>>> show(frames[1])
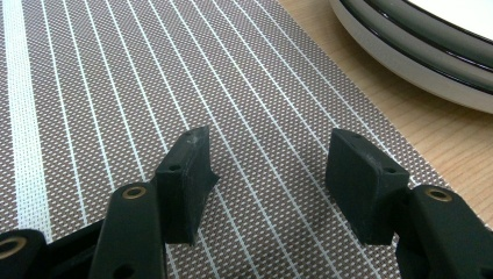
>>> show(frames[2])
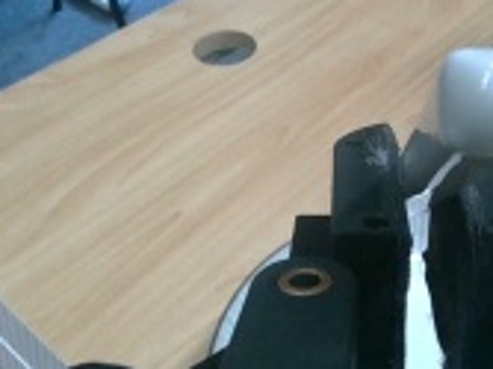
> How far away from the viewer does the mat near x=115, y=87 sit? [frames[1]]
13.1 centimetres
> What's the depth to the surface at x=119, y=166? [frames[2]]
42.8 centimetres
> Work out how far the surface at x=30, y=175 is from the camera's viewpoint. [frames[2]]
42.9 centimetres
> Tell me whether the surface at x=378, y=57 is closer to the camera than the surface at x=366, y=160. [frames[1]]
Nope
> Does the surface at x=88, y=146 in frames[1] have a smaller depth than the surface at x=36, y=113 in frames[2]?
Yep
